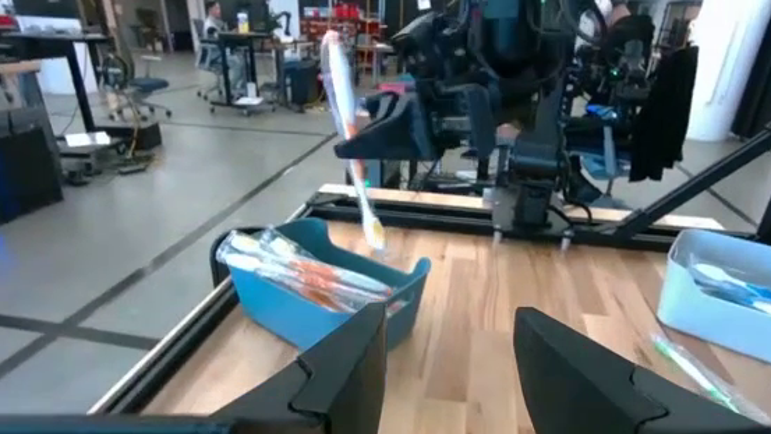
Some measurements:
Left of the end effector or right of it, where's the teal bin located at (290, 316)? Left
Report the distance the teal bin located at (290, 316) lies ahead of the fingertips along the gripper's heading. 0.296 m
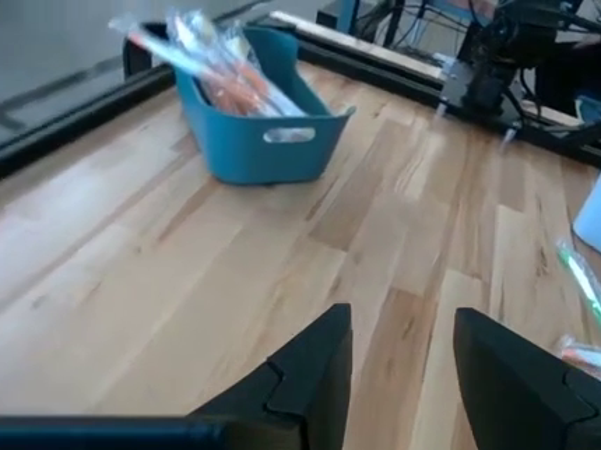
Left of the end effector or right of it, where's the teal bin located at (250, 161)? Left
Report the distance the teal bin located at (250, 161) lies ahead of the fingertips along the gripper's heading. 0.317 m
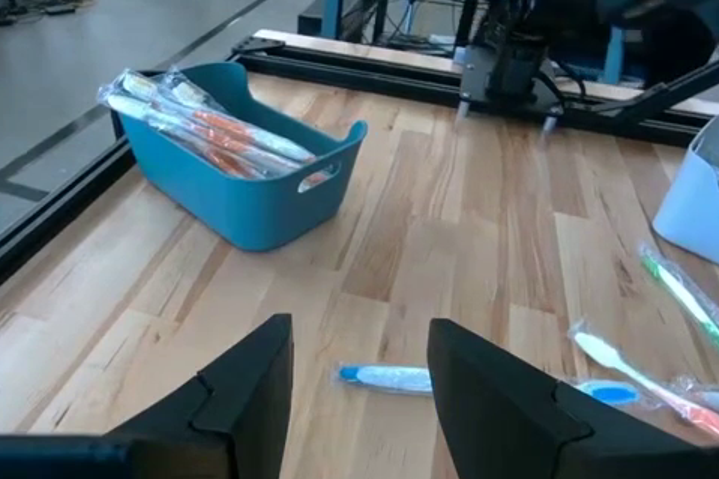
Left of the end effector or right of it, where's the teal bin located at (260, 213)? Left
Report the distance the teal bin located at (260, 213) lies ahead of the fingertips along the gripper's heading. 0.253 m
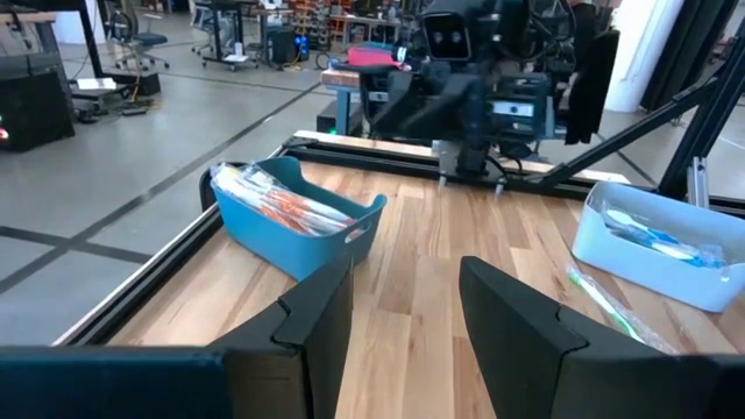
Left of the end effector or right of it, where's the teal bin located at (298, 251)? Left
Report the distance the teal bin located at (298, 251) lies ahead of the fingertips along the gripper's heading. 0.273 m
